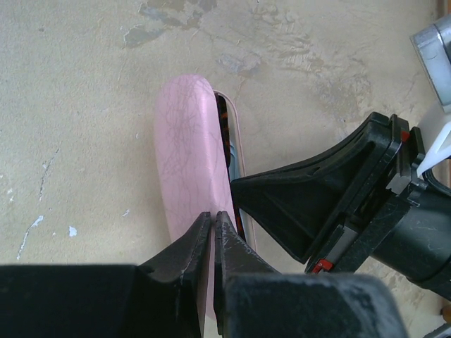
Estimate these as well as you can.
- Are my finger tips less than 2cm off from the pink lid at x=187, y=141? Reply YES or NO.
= NO
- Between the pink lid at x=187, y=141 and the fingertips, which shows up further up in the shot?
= the pink lid at x=187, y=141
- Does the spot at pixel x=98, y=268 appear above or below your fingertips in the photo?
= below
